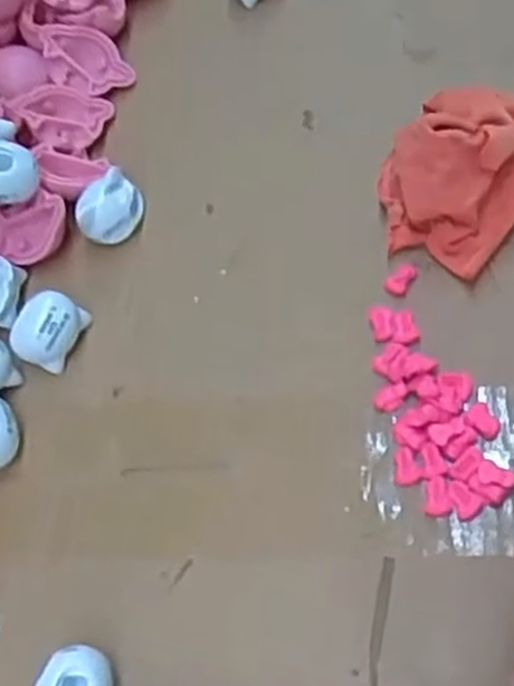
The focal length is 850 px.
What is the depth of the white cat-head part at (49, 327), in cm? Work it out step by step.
Edge pixels: (65, 294), (26, 362)
True size: about 2.8 cm
Apparent size = sqrt((65 - 26)^2 + (362 - 294)^2) = 78 px
Depth = focal length * true size / apparent size = 850 * 2.8 / 78 = 30.5 cm
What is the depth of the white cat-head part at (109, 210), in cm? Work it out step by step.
Edge pixels: (84, 236), (135, 185)
True size: about 2.7 cm
Apparent size = sqrt((135 - 84)^2 + (236 - 185)^2) = 72 px
Depth = focal length * true size / apparent size = 850 * 2.7 / 72 = 31.9 cm
